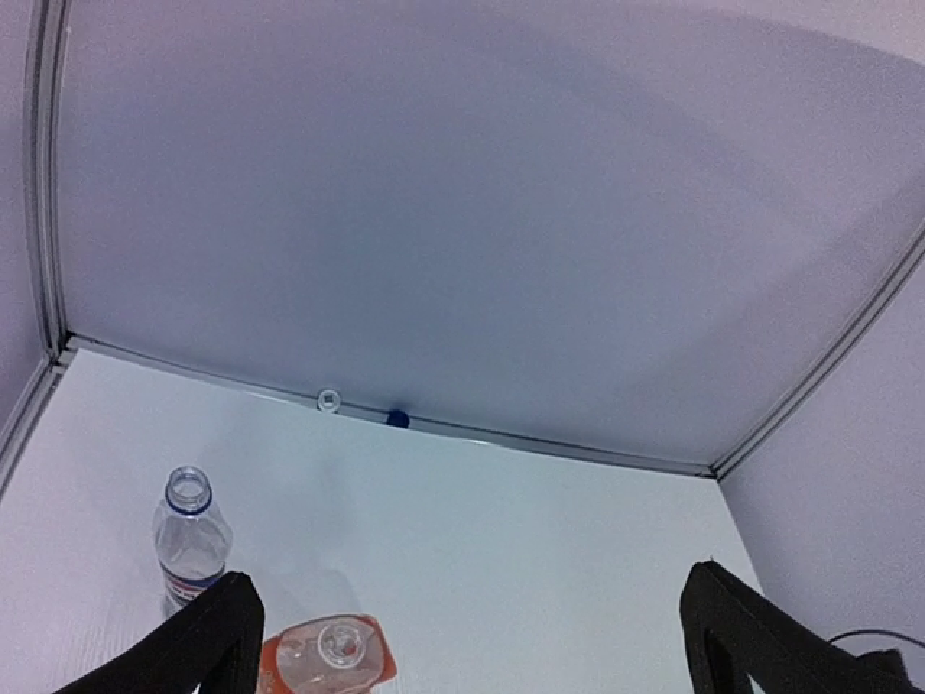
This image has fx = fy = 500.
The lateral offset of the bottle at column 191, row 528 from the gripper fingertips is 17cm left.
The axial distance from the jaws to the bottle at column 191, row 528 is 14cm.
